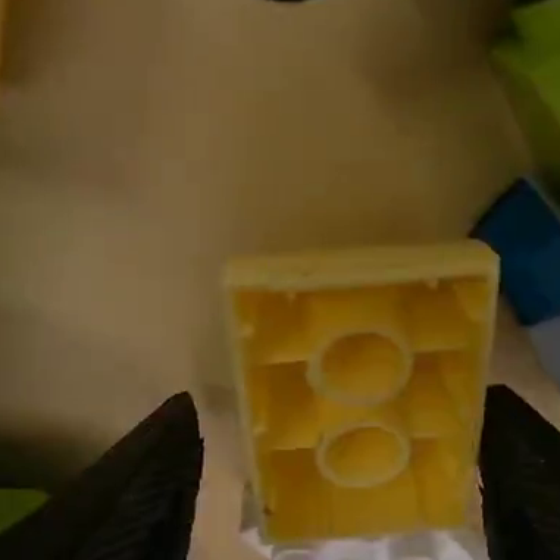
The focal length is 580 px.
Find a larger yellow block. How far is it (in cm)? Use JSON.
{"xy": [363, 346], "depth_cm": 8.3}
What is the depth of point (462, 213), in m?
0.092
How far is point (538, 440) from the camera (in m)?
0.073
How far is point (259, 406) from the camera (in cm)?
8.4
